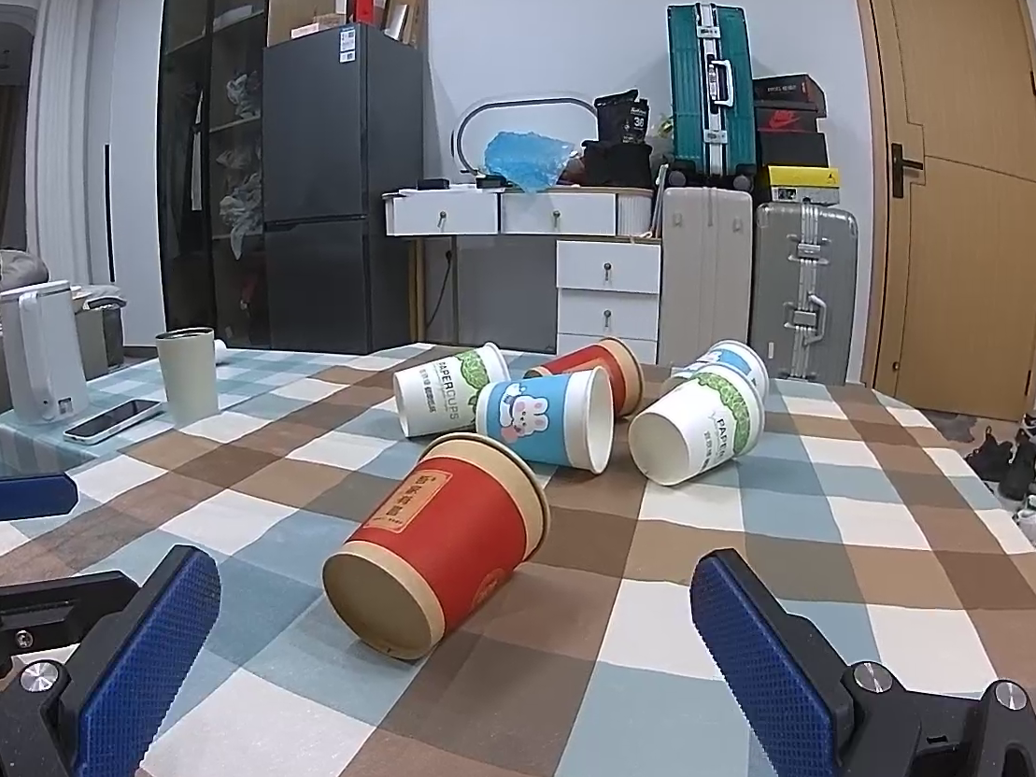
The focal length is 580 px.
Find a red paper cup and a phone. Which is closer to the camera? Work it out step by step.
Red paper cup: at (467, 515), depth ≈ 22.5 cm
Phone: at (109, 422), depth ≈ 75.1 cm
Compare the depths: 22.5 < 75.1
Closer to the camera: red paper cup
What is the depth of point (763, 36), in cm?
170.4
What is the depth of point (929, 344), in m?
1.76
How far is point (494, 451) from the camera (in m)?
0.25
